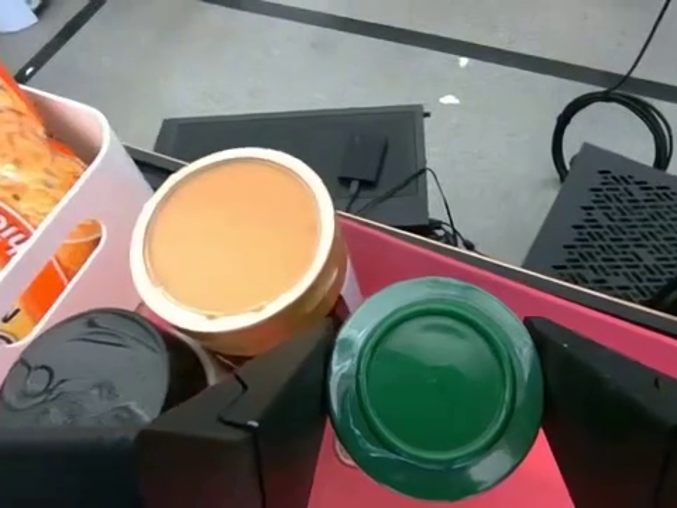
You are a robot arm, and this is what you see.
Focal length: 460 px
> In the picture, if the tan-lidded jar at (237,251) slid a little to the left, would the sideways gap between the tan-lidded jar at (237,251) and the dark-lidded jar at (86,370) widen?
No
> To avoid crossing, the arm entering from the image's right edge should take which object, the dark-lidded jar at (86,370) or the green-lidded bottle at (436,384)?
The green-lidded bottle
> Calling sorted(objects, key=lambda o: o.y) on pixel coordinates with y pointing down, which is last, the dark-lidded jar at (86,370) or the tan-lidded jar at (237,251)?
The dark-lidded jar
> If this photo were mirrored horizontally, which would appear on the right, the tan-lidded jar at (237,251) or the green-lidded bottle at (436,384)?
The tan-lidded jar
